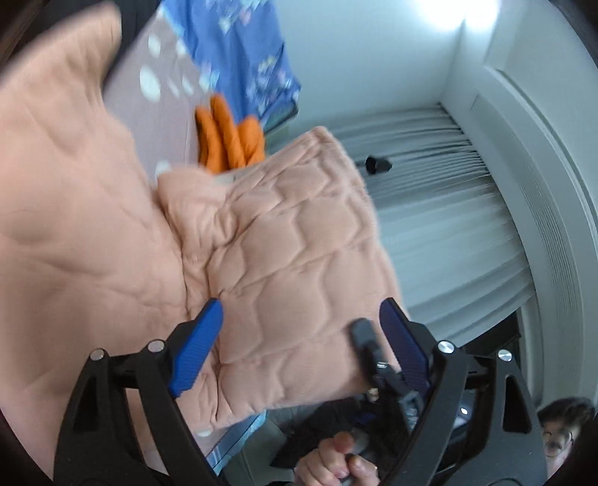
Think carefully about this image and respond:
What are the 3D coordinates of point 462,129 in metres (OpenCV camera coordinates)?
(1.384, -0.932, 1.435)

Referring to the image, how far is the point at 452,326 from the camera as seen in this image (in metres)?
1.114

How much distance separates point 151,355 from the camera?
0.062 m

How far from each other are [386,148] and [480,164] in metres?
0.834

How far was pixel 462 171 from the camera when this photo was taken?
1.361 m

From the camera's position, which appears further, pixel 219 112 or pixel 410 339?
pixel 219 112

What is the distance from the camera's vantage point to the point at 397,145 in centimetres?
148.3

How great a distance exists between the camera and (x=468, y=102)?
1206mm

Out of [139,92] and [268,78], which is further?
[268,78]

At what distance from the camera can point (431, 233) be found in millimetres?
1303

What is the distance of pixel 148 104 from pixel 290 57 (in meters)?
1.167

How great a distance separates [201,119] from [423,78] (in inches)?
71.18

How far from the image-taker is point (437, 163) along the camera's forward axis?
4.606 feet

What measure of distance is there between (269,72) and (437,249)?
1.413m

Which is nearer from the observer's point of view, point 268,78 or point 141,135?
point 141,135

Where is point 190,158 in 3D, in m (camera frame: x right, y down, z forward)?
(-0.196, -0.143, 0.363)

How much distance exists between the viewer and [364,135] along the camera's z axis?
1541 mm

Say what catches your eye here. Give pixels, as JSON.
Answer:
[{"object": "quilted pink garment", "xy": [284, 269]}]
